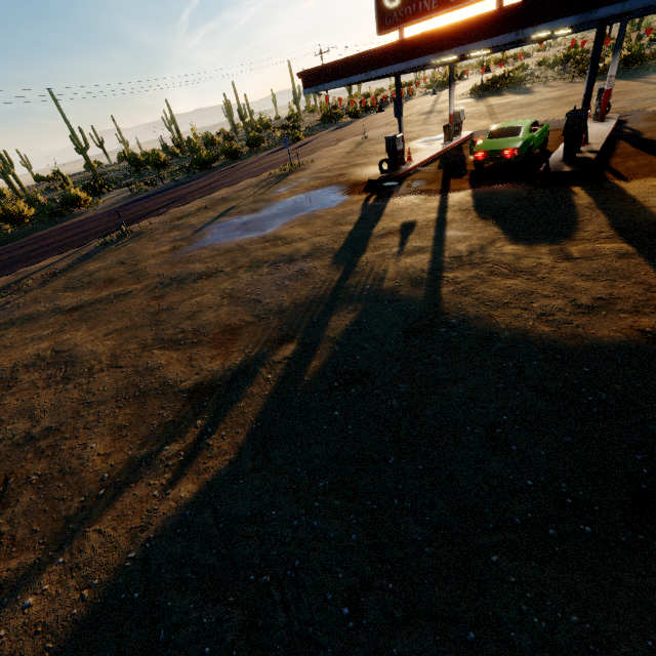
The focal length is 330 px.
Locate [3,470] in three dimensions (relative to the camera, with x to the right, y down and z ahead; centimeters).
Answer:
(-531, 234, 537)

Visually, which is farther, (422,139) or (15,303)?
(422,139)

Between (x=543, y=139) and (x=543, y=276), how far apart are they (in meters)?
11.7

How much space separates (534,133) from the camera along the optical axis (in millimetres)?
13219

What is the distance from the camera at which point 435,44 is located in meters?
10.4

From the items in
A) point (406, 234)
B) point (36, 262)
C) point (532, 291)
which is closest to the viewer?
point (532, 291)

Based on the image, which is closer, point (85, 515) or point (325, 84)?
point (85, 515)

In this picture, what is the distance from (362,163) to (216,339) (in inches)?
669

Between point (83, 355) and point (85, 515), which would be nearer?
point (85, 515)

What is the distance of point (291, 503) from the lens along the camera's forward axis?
3967 millimetres

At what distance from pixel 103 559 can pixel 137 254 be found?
12195 mm

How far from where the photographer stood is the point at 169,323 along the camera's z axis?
8273 mm

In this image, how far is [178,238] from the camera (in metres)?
14.2

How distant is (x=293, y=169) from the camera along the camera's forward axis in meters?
22.0

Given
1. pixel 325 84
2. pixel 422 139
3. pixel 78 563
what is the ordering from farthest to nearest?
pixel 422 139 → pixel 325 84 → pixel 78 563

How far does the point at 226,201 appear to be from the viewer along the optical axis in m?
18.2

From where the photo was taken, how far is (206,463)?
4715 mm

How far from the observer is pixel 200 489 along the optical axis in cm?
438

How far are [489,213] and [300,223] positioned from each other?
6.58 metres

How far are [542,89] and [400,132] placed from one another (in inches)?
1104

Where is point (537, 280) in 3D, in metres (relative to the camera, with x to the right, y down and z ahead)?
(4.26, -0.97, 6.66)

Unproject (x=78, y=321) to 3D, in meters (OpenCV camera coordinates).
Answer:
(-7.20, -0.19, 9.46)

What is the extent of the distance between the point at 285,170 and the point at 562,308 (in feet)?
66.9
